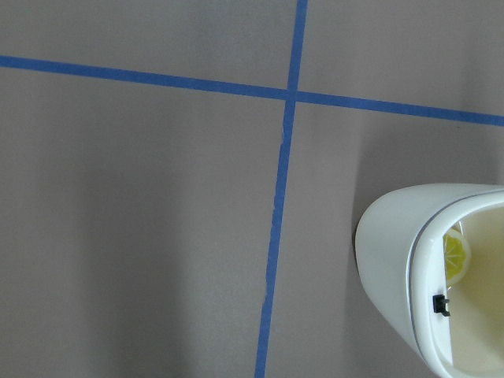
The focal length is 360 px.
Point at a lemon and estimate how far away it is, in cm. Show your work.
Pixel: (457, 250)
Edge pixels: (456, 230), (459, 281)
Apparent span = sqrt((459 - 456)^2 + (281 - 230)^2) = 51 px
True span ≈ 4.9 cm
Distance from the camera = focal length * true span / apparent span = 360 * 4.9 / 51 = 34.6 cm
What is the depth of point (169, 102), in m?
0.345
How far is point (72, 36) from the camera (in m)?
0.334
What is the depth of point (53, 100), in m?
0.337
